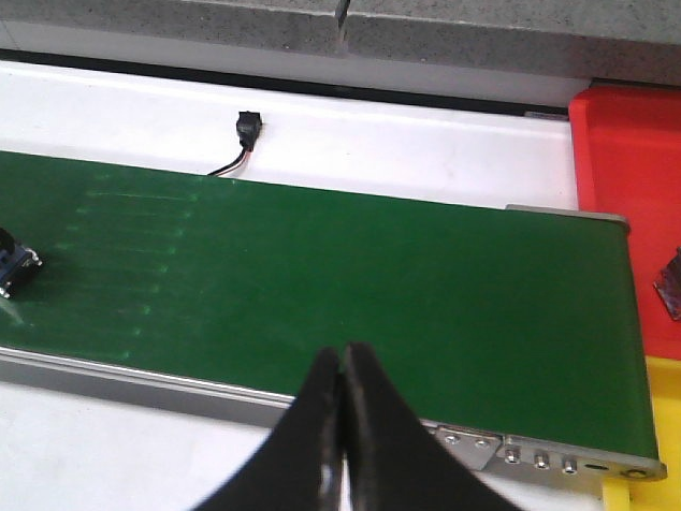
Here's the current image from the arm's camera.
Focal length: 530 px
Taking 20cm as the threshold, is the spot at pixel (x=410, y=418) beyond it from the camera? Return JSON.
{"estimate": false}
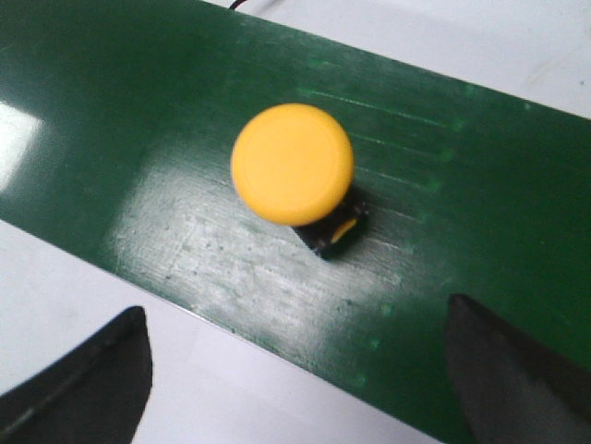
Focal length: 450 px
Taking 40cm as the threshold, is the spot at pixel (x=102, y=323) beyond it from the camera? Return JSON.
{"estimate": false}
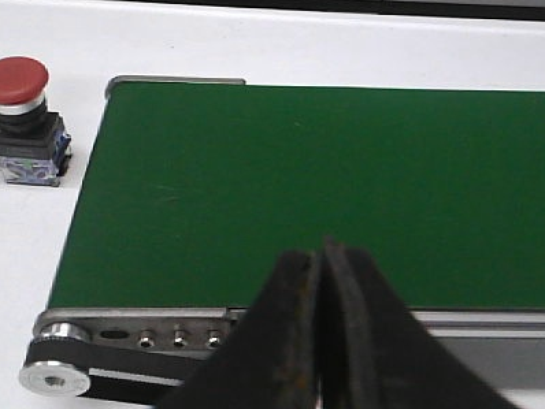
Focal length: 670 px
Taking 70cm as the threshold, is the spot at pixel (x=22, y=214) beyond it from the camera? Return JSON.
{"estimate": false}
